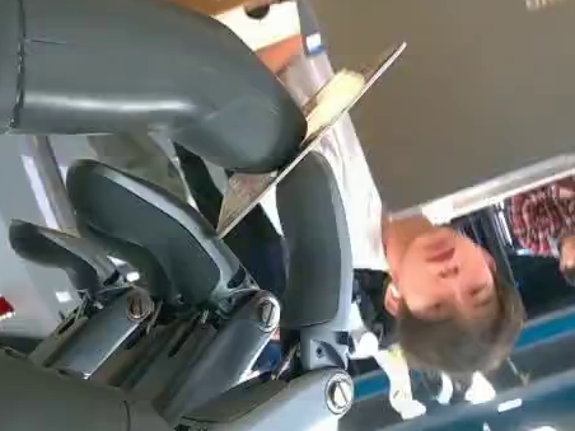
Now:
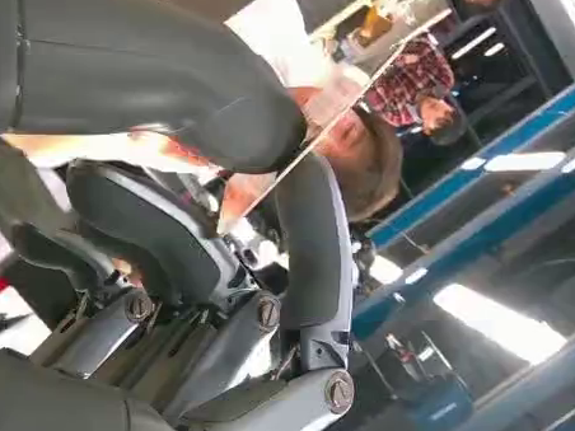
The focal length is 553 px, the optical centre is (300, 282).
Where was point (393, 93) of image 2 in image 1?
[538, 221]
